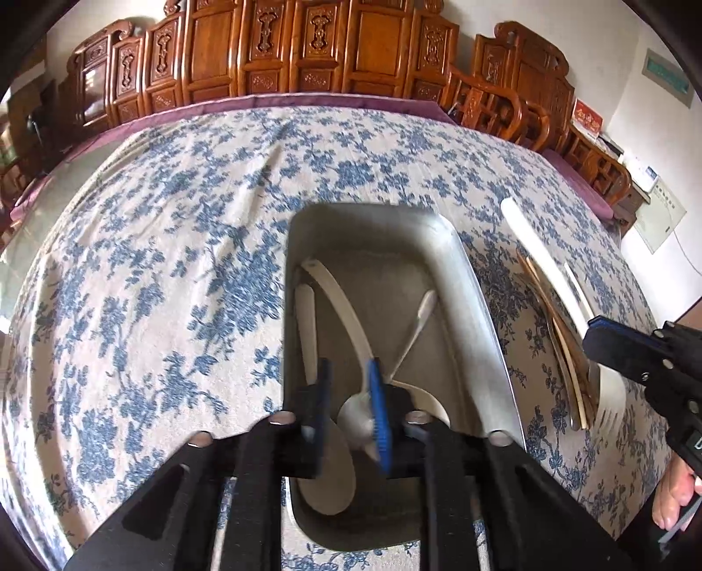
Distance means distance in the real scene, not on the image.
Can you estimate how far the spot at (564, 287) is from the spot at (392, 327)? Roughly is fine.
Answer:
Roughly 124 millimeters.
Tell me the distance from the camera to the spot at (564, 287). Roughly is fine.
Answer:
Roughly 101 millimeters.
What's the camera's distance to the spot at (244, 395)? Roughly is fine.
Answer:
Roughly 158 millimeters.
